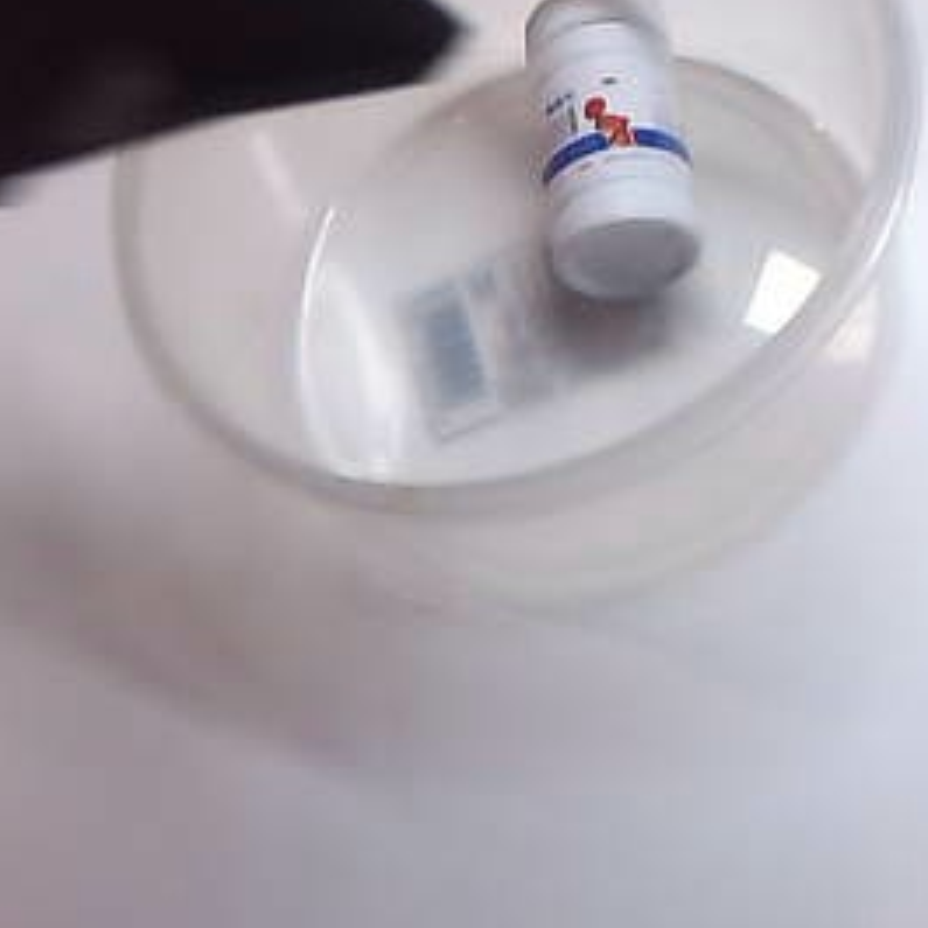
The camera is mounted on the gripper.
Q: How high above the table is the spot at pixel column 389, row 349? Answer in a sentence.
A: The spot at pixel column 389, row 349 is 0 mm above the table.
